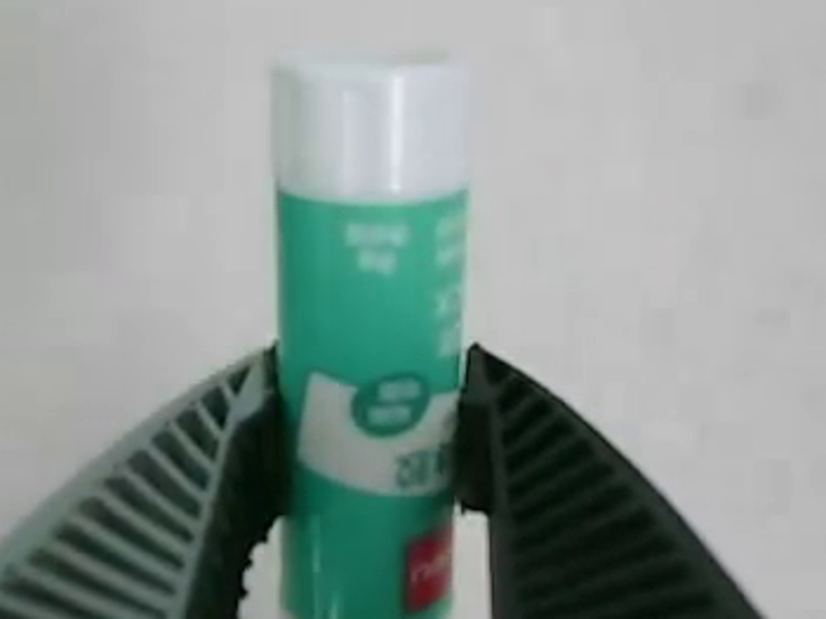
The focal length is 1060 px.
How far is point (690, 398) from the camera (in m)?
0.24
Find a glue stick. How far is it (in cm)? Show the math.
Pixel: (337, 342)
Edge pixels: (285, 408), (455, 408)
Size in pixels = 455 − 285 = 170 px
Actual size ≈ 1.9 cm
Depth = focal length × actual size / size in pixels = 1060 × 1.9 / 170 = 11.8 cm
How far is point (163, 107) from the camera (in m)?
0.26
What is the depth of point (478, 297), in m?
0.25
